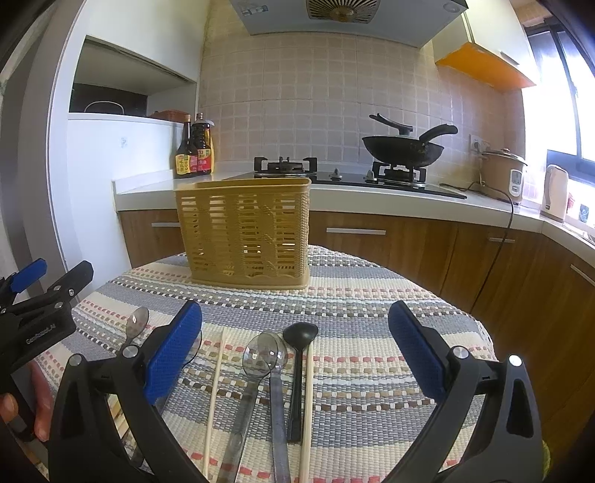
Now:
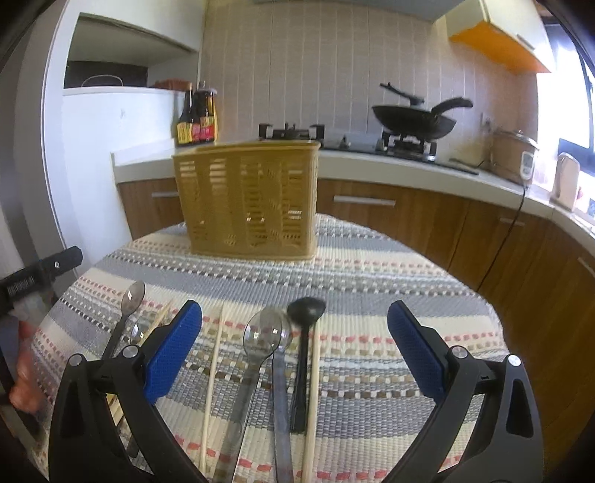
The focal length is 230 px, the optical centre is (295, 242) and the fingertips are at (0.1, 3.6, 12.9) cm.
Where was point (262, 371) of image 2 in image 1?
[261, 388]
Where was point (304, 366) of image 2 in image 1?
[299, 384]
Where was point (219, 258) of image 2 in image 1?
[218, 287]
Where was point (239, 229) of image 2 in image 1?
[236, 260]
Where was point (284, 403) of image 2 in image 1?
[281, 416]
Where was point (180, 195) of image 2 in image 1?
[182, 228]
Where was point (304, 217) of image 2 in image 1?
[297, 249]
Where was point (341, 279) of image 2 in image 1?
[333, 305]
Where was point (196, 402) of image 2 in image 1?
[199, 417]
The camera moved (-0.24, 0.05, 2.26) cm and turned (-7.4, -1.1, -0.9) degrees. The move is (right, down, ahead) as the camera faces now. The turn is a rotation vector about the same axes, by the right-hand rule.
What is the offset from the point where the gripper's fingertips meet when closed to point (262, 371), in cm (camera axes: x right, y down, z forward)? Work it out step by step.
Match in image 1: (261, 388)
Lens distortion: too large to triangulate
Depth ≈ 16.7 cm
Right of the camera ≈ -2.7 cm
Down from the camera ≈ 10.6 cm
Offset = (right, down, depth) − fingertips = (-2.7, 10.6, 16.7) − (0.1, 3.6, 12.9) = (-2.8, 7.0, 3.8) cm
Between the fingers? no
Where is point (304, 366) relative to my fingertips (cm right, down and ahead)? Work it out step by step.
Match in image 1: (299, 384)
Lens distortion: too large to triangulate
Depth ≈ 17.0 cm
Right of the camera ≈ 0.7 cm
Down from the camera ≈ 10.2 cm
Offset = (right, down, depth) − fingertips = (0.7, 10.2, 17.0) − (0.1, 3.6, 12.9) = (0.6, 6.6, 4.1) cm
Between the fingers? no
